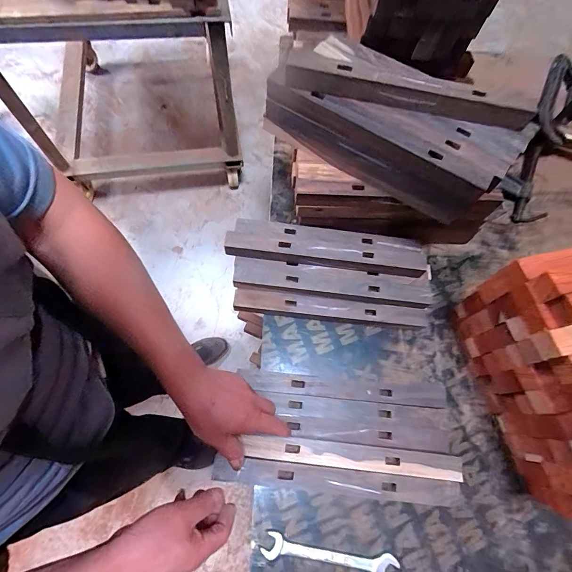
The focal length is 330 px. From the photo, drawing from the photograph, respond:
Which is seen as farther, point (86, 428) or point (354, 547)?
point (354, 547)

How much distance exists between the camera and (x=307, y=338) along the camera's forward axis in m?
0.562

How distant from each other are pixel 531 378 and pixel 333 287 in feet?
0.937

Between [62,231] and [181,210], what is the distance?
4.040 feet

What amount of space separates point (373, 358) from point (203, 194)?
3.960 feet

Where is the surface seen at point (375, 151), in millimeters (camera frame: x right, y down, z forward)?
(122, -182, 442)

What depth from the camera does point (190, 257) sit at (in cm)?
142.4

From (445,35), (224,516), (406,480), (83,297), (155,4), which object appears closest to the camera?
(83,297)

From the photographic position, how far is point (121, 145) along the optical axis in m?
1.572

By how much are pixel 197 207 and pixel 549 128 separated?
1247 millimetres

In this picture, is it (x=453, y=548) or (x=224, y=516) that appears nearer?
(x=224, y=516)

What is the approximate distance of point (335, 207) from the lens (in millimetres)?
522

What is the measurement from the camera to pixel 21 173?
0.879 feet

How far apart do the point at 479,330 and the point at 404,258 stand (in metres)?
0.157

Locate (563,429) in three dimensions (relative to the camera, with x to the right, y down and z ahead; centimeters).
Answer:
(32.7, 16.9, 38.5)

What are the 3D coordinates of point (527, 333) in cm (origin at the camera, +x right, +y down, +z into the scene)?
(29.6, 5.8, 40.1)

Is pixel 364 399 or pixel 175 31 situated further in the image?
pixel 175 31

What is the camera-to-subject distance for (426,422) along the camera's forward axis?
490mm

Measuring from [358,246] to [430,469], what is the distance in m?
0.339

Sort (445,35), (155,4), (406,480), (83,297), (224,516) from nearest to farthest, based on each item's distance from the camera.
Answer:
(83,297)
(224,516)
(406,480)
(445,35)
(155,4)

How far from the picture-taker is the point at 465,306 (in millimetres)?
535

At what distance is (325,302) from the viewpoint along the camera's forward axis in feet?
1.818

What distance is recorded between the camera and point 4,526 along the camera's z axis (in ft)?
1.034
